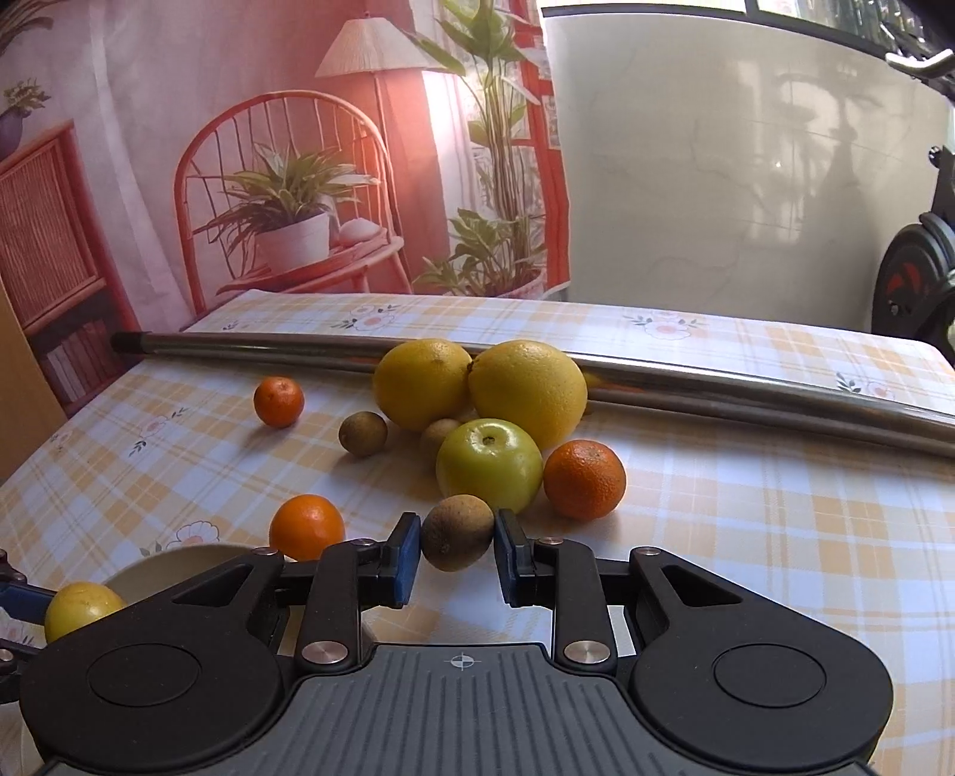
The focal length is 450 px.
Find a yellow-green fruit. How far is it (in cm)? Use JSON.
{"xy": [529, 384], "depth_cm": 21.2}
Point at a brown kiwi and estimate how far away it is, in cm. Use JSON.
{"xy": [459, 526], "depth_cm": 12.6}
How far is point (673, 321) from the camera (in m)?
0.34
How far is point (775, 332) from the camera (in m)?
0.31
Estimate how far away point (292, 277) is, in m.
0.74
